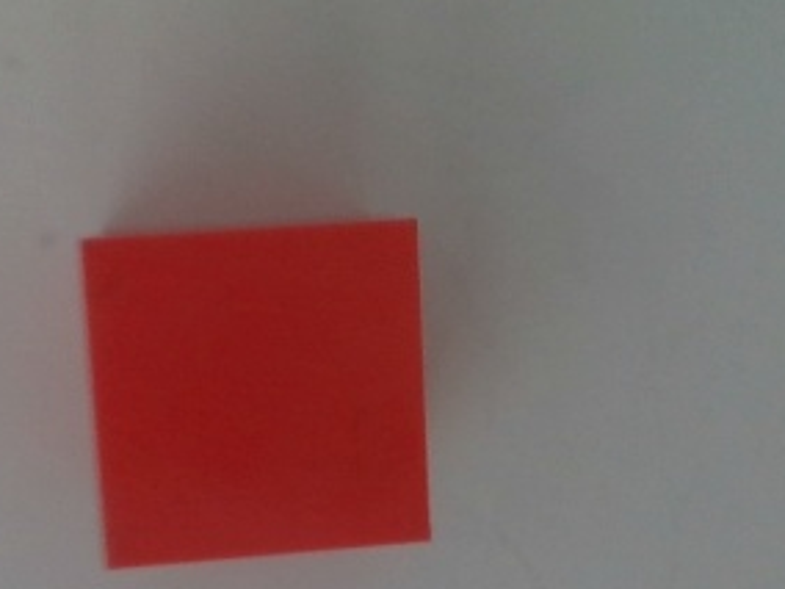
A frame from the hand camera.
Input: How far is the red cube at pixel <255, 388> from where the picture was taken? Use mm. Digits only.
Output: 180
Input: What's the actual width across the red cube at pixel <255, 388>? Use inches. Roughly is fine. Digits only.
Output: 2
